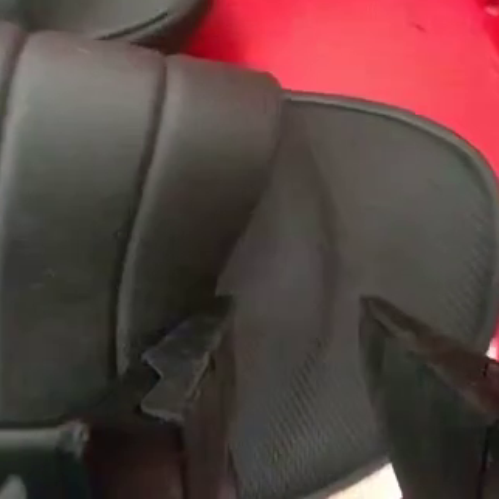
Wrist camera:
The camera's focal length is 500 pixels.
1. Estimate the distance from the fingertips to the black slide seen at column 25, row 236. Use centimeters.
5.7 centimeters
